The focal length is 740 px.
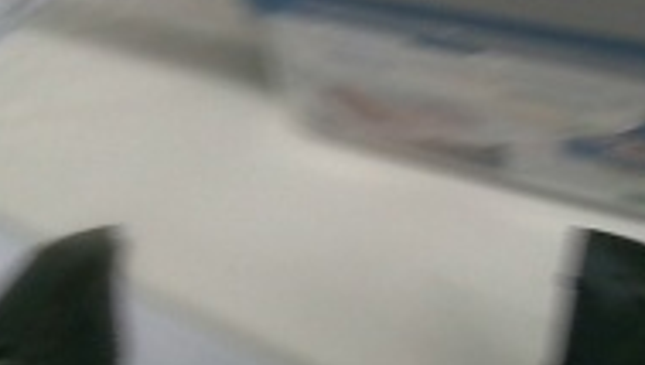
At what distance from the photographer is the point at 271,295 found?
0.18 meters

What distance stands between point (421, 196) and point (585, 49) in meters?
0.06

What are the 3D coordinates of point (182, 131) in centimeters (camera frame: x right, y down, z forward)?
(-4.2, -1.5, 22.3)

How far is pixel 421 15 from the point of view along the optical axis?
158 millimetres

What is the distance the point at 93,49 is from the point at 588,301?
21.3 cm

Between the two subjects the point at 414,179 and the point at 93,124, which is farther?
the point at 93,124

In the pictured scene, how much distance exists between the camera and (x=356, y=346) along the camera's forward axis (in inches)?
6.47

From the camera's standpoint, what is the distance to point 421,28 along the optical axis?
158 millimetres

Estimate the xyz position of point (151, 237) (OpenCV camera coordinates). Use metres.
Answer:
(-0.046, 0.015, 0.196)

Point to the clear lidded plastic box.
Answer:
(551, 28)

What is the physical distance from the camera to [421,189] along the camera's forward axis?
0.19 meters

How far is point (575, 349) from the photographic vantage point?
9.2 centimetres

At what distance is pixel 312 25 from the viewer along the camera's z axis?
0.567 feet

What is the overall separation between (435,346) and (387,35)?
6.8cm

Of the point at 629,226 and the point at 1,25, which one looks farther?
the point at 1,25

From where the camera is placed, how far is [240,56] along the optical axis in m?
0.24

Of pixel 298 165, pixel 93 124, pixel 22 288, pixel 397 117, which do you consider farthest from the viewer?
pixel 93 124

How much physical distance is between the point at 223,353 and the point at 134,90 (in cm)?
10.0
